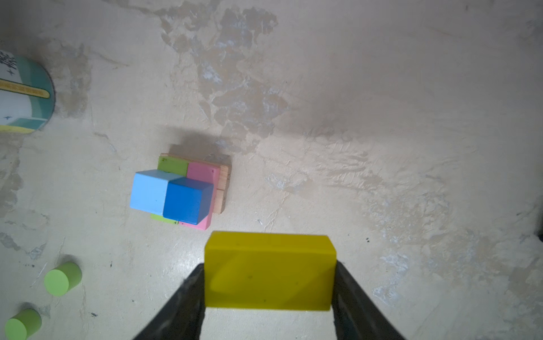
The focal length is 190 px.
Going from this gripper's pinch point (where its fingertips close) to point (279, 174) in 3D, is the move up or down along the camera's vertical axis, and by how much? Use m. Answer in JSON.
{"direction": "up", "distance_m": 0.043}

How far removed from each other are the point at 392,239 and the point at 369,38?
0.205 meters

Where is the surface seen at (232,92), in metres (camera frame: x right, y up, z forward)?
(-0.040, 0.078, 0.212)

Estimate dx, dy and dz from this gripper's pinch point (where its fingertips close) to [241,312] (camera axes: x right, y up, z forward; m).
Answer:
(-0.031, -0.111, 0.133)

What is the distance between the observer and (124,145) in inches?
8.71

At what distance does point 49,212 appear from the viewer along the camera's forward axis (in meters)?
0.231

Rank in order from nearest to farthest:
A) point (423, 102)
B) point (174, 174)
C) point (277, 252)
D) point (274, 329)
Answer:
point (277, 252) < point (174, 174) < point (423, 102) < point (274, 329)

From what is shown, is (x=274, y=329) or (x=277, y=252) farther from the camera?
(x=274, y=329)

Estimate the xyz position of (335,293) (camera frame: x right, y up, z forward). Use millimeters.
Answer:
(31, -54, 87)

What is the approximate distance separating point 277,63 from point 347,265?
0.740ft

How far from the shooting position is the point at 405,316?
21.9 centimetres

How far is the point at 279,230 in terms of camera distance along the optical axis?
0.718ft

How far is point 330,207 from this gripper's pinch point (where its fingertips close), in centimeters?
14.0

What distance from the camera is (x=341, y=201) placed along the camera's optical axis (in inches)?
8.41

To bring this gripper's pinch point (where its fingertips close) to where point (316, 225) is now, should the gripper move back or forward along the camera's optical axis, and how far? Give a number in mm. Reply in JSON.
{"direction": "forward", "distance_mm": 122}

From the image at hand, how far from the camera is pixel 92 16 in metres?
0.214

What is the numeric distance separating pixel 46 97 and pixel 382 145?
0.377 metres

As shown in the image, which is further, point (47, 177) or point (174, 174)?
point (47, 177)

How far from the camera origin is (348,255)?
21.7cm

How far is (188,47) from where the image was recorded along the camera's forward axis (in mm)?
211

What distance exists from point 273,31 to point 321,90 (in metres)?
0.079

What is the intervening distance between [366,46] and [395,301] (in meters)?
0.267

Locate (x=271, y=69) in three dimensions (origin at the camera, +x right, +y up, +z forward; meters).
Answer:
(0.003, 0.100, 0.208)

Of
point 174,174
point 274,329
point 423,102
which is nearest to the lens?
point 174,174

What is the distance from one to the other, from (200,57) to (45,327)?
1.205 ft

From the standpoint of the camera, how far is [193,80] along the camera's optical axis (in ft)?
0.698
